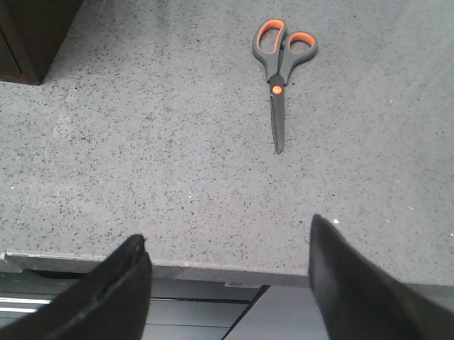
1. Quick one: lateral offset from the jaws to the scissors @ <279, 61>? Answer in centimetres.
Right 5.9 centimetres
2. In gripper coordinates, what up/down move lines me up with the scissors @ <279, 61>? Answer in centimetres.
Up 3.7 centimetres
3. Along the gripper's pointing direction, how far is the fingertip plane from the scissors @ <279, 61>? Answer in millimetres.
327 millimetres
